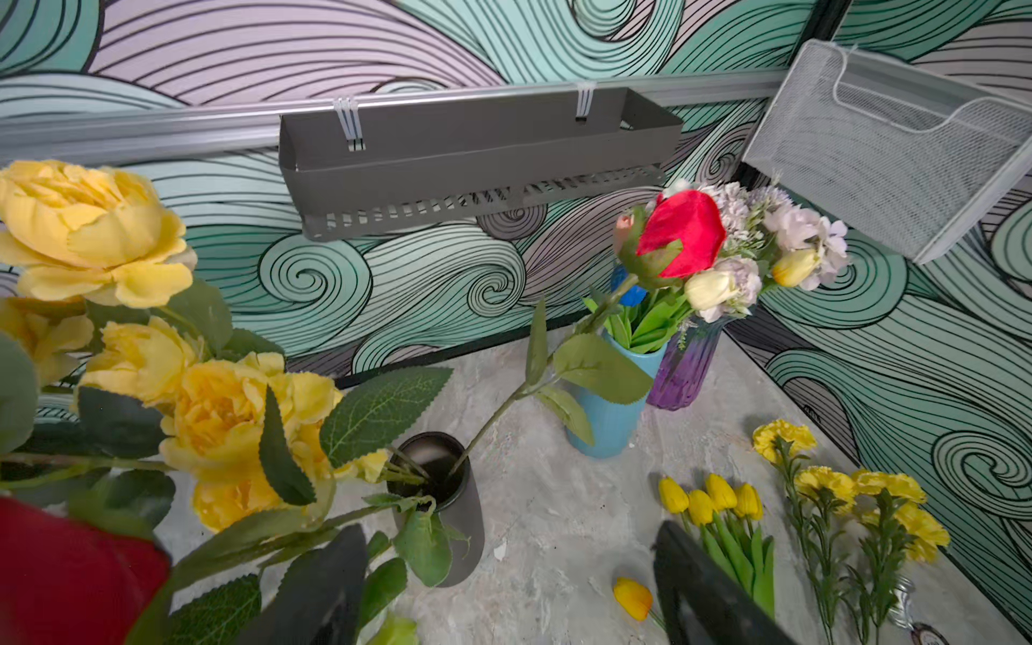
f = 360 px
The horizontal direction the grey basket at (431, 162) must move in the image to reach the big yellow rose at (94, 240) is left.
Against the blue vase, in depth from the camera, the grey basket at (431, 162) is closer.
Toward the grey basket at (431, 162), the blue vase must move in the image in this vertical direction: up.
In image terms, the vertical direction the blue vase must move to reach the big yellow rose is up.
